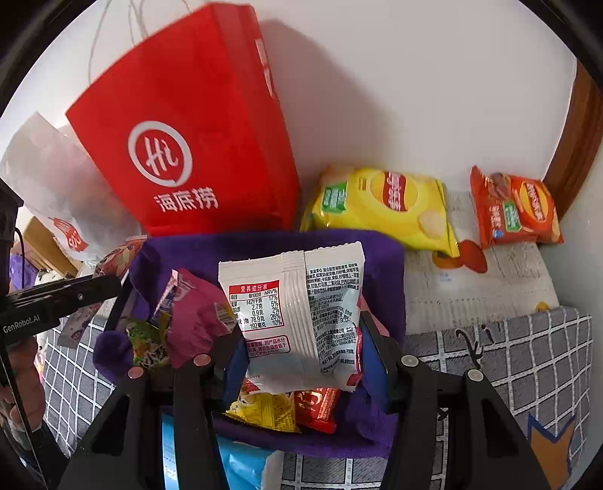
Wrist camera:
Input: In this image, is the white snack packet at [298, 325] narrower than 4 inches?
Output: Yep
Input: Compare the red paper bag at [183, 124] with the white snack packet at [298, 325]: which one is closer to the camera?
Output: The white snack packet
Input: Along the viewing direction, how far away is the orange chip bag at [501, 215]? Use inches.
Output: Around 9.0 inches
